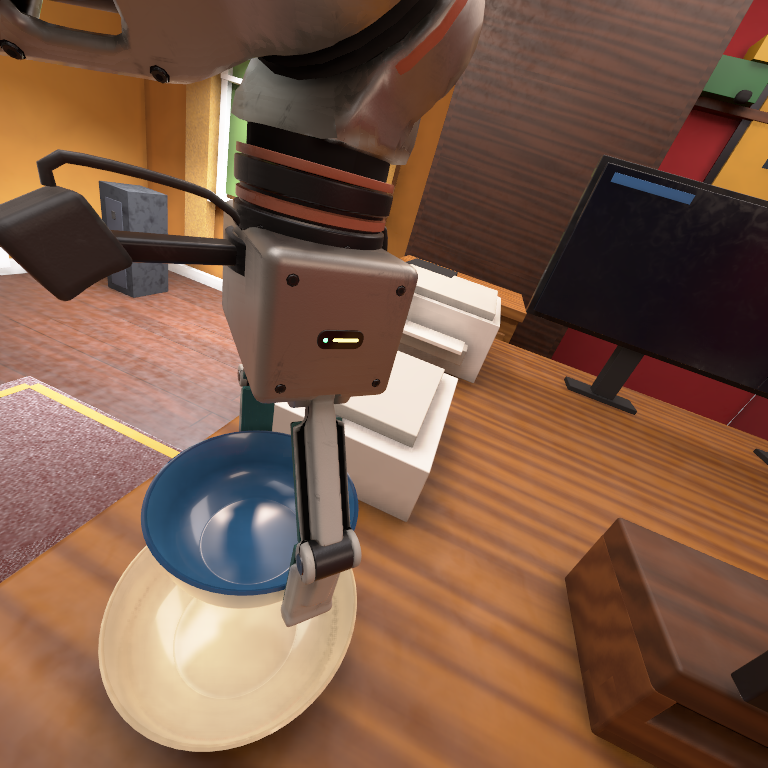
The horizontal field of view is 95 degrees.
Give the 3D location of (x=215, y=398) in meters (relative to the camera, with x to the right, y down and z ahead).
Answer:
(-0.871, 0.075, 1.817)

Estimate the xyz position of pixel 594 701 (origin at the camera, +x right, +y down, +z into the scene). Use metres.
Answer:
(0.192, 0.290, 0.321)

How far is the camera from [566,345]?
8.145ft

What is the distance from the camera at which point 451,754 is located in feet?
0.90

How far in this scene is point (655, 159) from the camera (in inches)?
61.51

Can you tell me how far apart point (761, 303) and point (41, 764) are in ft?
4.41

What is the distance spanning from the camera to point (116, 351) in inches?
75.78

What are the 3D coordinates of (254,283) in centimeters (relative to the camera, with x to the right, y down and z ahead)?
(-4.5, -3.5, 12.2)

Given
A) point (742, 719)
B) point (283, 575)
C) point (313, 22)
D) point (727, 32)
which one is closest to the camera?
point (313, 22)

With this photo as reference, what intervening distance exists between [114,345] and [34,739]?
2.21 m

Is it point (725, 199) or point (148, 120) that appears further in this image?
point (148, 120)

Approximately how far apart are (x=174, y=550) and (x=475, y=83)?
215.3 cm

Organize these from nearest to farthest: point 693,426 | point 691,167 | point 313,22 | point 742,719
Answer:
point 313,22, point 742,719, point 693,426, point 691,167

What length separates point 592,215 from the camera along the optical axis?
2.858 feet

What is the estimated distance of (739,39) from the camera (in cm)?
171.3

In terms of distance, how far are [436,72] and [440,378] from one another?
50.1 centimetres

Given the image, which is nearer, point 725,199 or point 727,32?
point 725,199

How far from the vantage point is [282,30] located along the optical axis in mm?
100

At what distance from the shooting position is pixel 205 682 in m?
0.26

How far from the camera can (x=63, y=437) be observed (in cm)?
132.6

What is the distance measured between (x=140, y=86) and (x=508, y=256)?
303.5 cm

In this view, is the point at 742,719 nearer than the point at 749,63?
Yes

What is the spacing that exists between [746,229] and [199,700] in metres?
1.24
